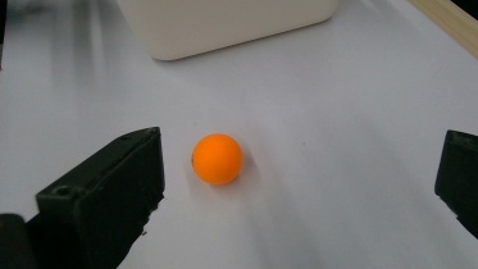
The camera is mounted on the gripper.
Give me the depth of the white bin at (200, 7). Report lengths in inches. 10.3 in.
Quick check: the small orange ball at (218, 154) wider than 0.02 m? Yes.
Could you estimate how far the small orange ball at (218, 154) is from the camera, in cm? 20.7 cm.
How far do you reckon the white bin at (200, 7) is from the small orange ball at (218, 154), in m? 0.144 m.
